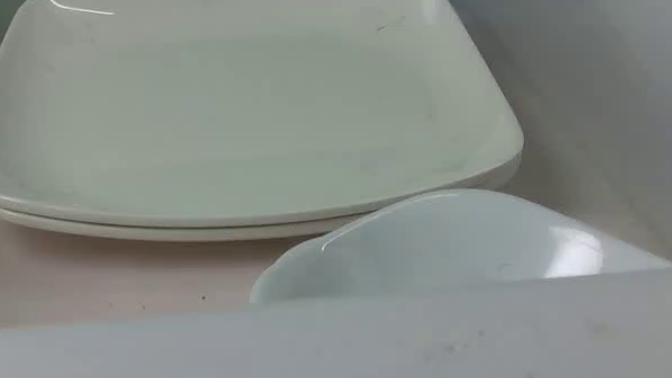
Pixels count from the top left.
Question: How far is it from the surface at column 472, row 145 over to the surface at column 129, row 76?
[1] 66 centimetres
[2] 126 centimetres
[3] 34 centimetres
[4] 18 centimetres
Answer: 4

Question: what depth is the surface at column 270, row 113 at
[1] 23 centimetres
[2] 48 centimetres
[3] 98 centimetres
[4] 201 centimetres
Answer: 2

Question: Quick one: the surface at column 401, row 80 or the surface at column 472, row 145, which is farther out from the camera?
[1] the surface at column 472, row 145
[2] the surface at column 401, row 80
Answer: 2

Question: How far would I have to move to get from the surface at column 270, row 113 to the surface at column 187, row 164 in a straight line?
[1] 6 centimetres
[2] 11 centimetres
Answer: 1

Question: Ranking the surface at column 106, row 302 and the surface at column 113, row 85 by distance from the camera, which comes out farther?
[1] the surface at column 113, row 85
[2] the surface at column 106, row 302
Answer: 1

